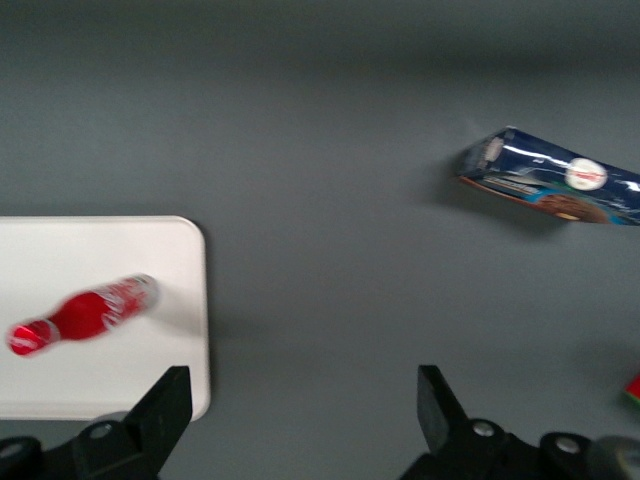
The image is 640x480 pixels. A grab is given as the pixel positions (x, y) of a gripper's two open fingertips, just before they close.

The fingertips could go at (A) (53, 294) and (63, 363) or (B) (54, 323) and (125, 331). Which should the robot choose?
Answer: A

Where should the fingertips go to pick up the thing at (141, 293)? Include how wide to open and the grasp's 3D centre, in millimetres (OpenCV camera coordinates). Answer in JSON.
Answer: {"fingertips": [[46, 299], [64, 356]], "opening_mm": 54, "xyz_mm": [-246, 80, 348]}

